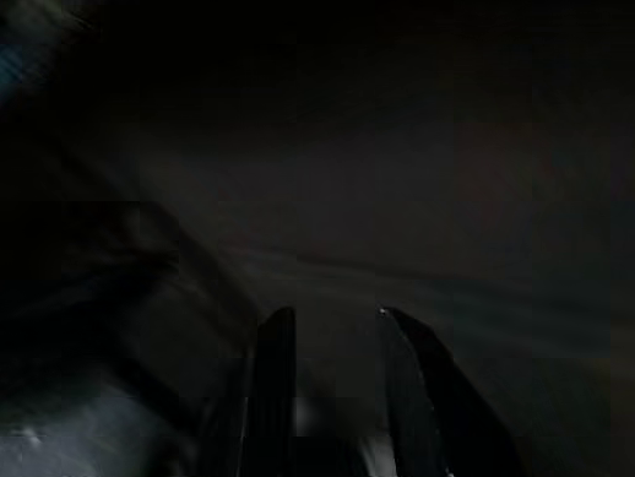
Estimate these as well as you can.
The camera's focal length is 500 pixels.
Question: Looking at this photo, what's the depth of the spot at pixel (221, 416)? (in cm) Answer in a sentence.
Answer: Looking through the camera, the spot at pixel (221, 416) is about 7.4 centimetres away.

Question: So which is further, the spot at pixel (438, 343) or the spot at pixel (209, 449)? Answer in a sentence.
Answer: Comparing the spot at pixel (438, 343) with the spot at pixel (209, 449), the object at greater depth is the spot at pixel (438, 343).

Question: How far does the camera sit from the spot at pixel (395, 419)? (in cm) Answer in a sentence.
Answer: The z-distance from the camera to the spot at pixel (395, 419) is 8.6 centimetres.

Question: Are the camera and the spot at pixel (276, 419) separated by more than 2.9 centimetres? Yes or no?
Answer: yes

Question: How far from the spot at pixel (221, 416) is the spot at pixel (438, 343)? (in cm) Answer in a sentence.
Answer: Measured point to point, the spot at pixel (438, 343) and the spot at pixel (221, 416) are 4.1 centimetres apart.

